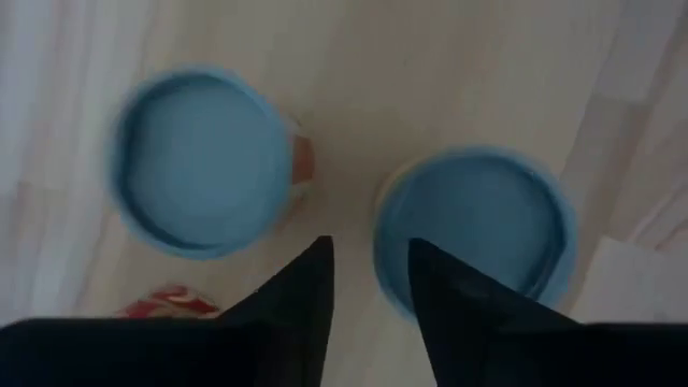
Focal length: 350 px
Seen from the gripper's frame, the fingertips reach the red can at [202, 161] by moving 6.0 centimetres left, 2.6 centimetres up and 2.0 centimetres forward.
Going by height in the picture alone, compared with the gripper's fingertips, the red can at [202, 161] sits higher.
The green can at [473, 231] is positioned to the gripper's right.
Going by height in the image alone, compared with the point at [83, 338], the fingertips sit higher.
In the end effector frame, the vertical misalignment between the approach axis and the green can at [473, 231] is 0.3 centimetres up.
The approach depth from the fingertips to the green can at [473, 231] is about 1.2 centimetres.
